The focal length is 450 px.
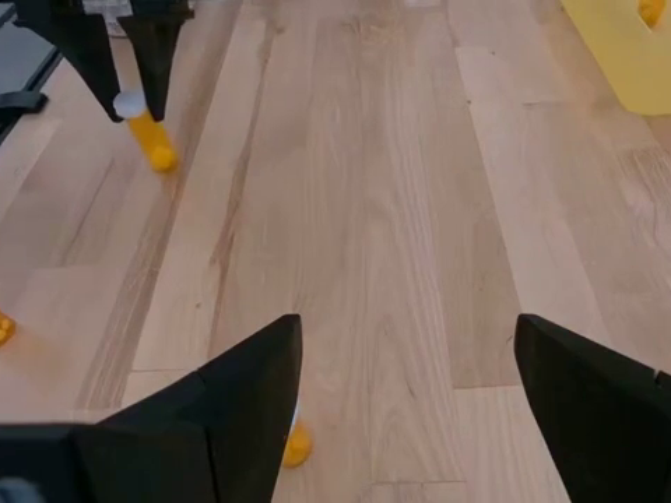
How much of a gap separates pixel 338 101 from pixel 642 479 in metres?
0.390

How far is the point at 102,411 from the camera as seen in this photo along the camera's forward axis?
260 mm

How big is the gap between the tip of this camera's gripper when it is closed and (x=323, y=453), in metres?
0.152

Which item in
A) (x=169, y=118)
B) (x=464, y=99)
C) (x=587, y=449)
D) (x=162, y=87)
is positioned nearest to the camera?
(x=587, y=449)

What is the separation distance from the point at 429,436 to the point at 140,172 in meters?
0.301

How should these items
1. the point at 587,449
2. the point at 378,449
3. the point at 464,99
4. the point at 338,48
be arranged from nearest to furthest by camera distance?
the point at 587,449
the point at 378,449
the point at 464,99
the point at 338,48

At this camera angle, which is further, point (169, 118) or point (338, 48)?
point (338, 48)

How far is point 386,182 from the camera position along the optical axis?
1.128 feet

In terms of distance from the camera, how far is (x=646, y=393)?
6.3 cm

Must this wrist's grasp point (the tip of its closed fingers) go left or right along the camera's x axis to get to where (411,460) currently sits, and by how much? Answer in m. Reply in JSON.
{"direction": "right", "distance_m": 0.021}

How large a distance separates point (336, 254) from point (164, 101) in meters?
0.165

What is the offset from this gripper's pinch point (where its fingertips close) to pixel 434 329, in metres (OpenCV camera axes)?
(0.041, 0.027, 0.158)

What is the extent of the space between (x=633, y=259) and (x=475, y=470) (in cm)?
17.2

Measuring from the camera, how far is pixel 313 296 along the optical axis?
289mm

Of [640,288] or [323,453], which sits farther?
[640,288]

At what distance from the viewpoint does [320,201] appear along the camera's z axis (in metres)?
0.339

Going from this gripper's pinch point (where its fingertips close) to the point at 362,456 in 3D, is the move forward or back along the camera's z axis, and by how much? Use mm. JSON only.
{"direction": "forward", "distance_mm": 121}

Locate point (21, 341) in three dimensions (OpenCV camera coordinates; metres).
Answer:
(-0.196, 0.056, 0.294)

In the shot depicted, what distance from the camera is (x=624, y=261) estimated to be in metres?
0.279

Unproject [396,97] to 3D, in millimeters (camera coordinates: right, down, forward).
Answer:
(56, -139, 407)

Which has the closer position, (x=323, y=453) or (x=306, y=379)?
(x=323, y=453)

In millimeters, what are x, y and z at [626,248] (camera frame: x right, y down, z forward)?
(192, -2, 285)

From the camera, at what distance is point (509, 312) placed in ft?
0.876

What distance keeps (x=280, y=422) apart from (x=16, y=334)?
284 millimetres

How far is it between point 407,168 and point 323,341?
0.157 meters

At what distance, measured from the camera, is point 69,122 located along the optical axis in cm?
43.3

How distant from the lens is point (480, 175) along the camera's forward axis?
33.8 centimetres
